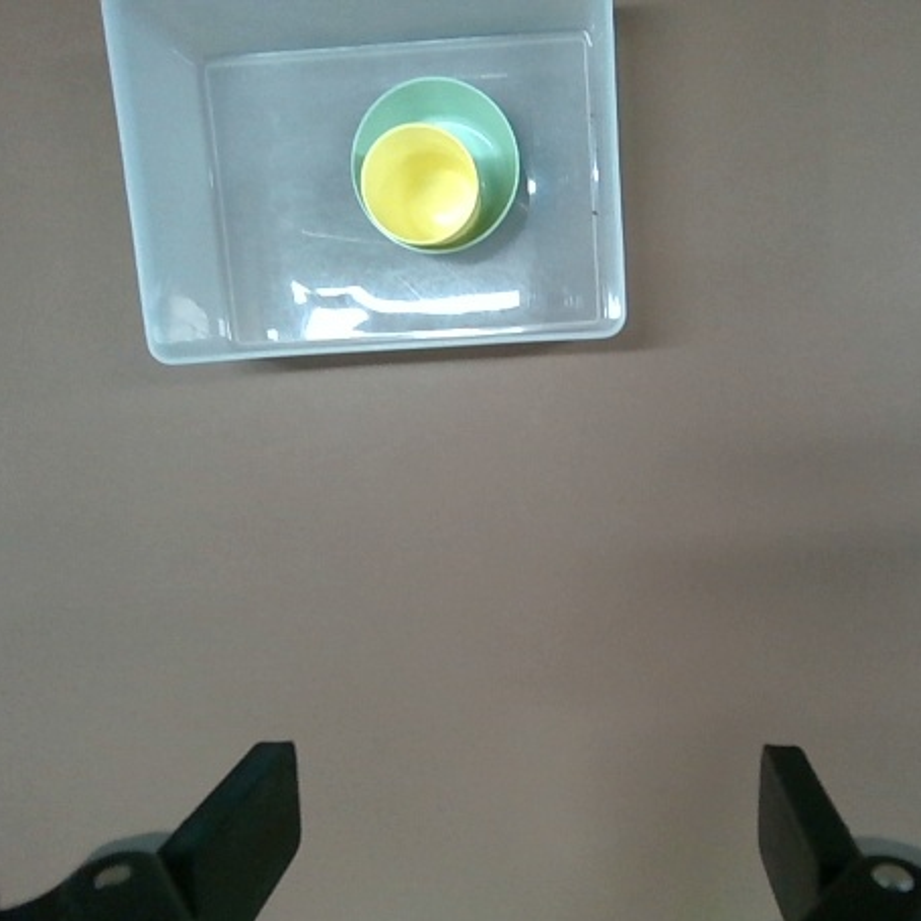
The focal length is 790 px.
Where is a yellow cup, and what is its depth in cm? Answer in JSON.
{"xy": [420, 183], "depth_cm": 54.4}
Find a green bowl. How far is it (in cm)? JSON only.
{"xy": [447, 102], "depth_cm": 56.8}
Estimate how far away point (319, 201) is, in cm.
60.0
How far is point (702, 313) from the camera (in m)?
0.607
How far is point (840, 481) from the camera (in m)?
0.625
